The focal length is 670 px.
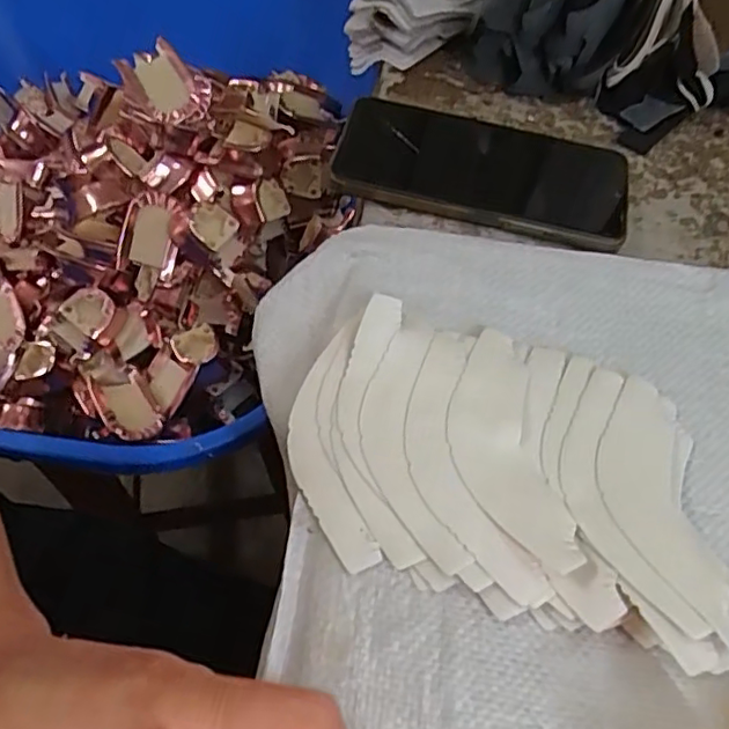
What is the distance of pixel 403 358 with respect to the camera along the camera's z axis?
11.87 inches

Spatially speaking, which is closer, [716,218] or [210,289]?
[716,218]

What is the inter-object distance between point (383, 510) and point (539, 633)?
0.241 ft

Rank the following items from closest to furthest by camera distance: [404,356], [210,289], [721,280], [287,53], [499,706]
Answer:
[499,706] < [404,356] < [721,280] < [210,289] < [287,53]

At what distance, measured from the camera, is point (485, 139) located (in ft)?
1.363

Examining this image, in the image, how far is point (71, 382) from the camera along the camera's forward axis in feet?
1.626

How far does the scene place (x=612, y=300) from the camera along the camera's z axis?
13.31 inches

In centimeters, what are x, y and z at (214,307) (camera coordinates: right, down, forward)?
(-10.5, -4.0, 47.5)

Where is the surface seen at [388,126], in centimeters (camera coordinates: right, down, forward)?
(1.5, -14.8, 42.1)

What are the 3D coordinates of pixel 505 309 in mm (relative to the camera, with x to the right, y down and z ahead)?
(69, -27, 330)

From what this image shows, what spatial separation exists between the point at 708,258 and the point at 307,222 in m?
0.272

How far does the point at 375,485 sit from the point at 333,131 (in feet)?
1.126

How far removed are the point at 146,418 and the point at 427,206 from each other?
0.229 metres

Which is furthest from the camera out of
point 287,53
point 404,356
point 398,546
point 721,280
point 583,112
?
point 287,53

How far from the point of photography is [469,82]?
0.439 meters

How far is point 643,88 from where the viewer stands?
43.6 cm

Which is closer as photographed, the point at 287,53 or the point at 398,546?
the point at 398,546

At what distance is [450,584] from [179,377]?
27.4 centimetres

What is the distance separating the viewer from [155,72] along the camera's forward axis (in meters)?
0.460

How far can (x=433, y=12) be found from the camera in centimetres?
44.3

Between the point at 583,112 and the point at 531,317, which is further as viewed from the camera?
the point at 583,112

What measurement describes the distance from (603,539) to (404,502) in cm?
7.7

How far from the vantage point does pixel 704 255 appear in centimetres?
37.1
